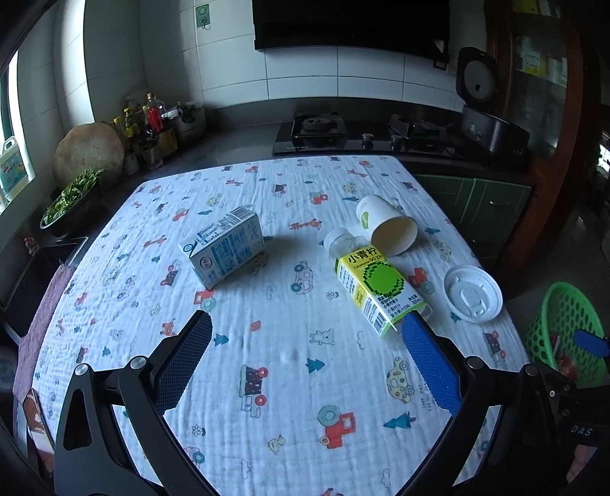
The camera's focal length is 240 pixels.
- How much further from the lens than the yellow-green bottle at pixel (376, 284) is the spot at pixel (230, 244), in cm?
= 5.3
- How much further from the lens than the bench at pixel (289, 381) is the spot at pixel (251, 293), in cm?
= 8.3
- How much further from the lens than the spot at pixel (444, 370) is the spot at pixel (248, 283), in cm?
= 23.3
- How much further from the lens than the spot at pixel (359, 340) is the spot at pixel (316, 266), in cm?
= 8.3
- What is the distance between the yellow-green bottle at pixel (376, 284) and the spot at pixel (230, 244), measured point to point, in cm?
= 18.3
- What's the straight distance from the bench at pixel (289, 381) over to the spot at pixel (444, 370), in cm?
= 17.8
